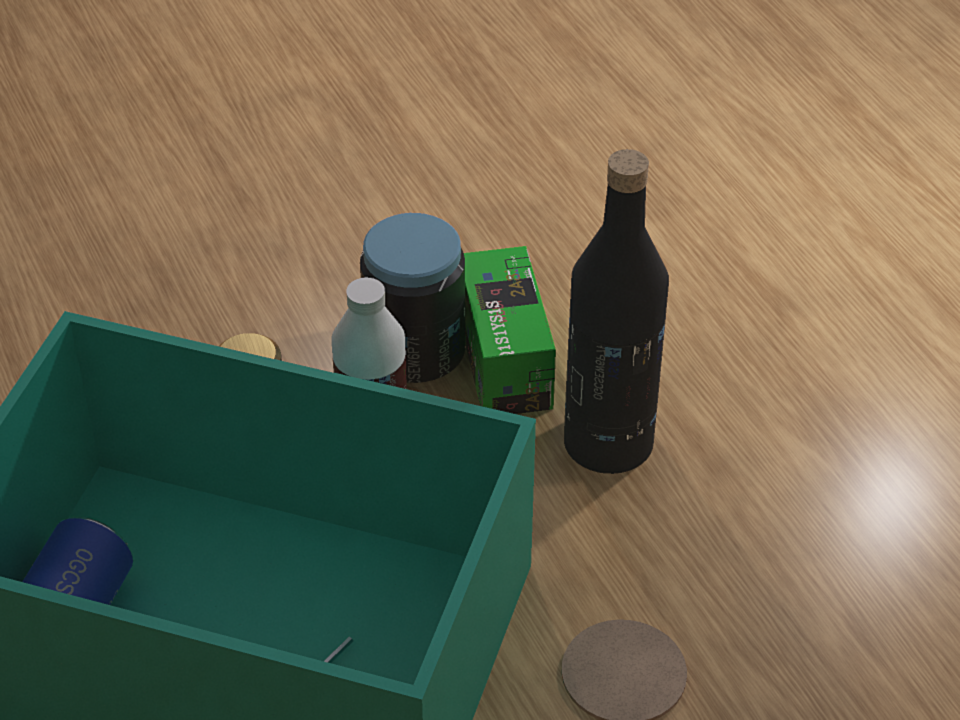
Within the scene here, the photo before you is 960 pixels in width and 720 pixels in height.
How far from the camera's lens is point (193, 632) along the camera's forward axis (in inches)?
50.78

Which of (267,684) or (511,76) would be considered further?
(511,76)

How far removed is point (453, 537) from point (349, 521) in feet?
0.291

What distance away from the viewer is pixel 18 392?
4.744 feet

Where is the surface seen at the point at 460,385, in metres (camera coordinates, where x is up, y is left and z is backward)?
(-0.022, 0.017, -1.690)

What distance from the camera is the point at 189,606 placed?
4.970ft

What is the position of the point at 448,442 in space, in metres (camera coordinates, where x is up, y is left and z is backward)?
(-0.062, 0.024, -1.462)

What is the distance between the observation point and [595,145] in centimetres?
192.5

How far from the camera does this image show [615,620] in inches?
59.24

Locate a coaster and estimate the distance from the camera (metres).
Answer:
(624, 671), 1.471 metres

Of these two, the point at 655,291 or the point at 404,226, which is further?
the point at 404,226

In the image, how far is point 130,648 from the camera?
131.8 cm

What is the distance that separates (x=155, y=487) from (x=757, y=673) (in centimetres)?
51.1

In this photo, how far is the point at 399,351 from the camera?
1550 millimetres

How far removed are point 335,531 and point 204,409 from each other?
0.147m

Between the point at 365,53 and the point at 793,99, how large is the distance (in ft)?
1.458

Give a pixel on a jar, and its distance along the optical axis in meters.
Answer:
(421,288), 1.612 meters

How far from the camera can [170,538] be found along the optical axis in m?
1.563

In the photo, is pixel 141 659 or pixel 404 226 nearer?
pixel 141 659
